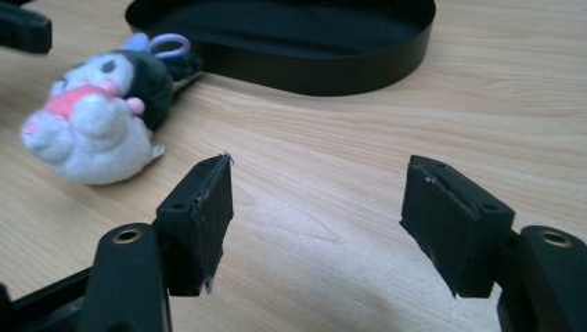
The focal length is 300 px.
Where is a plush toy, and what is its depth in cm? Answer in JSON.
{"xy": [86, 134], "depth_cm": 14.5}
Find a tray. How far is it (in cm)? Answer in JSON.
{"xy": [306, 47], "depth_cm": 26.0}
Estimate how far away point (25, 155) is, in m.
0.206
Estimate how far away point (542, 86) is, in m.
0.198
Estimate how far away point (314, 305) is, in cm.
12.3
